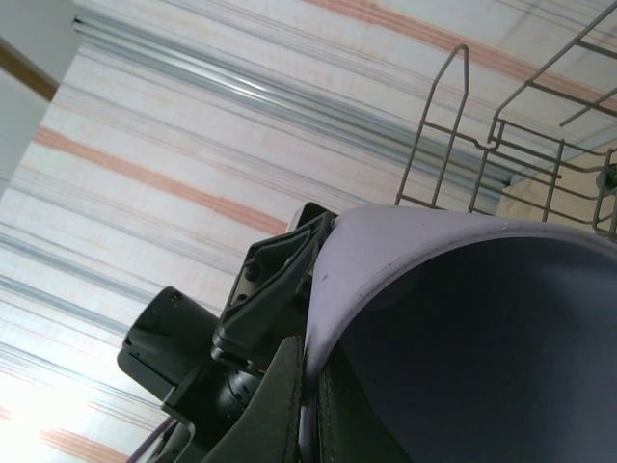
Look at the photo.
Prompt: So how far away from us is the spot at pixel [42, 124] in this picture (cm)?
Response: About 78.8 cm.

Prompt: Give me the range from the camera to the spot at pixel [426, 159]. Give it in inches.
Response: About 30.7 in.

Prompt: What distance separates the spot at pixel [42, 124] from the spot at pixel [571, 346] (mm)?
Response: About 958 mm.

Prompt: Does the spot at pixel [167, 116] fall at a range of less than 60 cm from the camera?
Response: No.

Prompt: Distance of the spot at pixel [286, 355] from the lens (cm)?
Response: About 7.9 cm.

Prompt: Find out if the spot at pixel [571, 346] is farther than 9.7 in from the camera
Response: No.

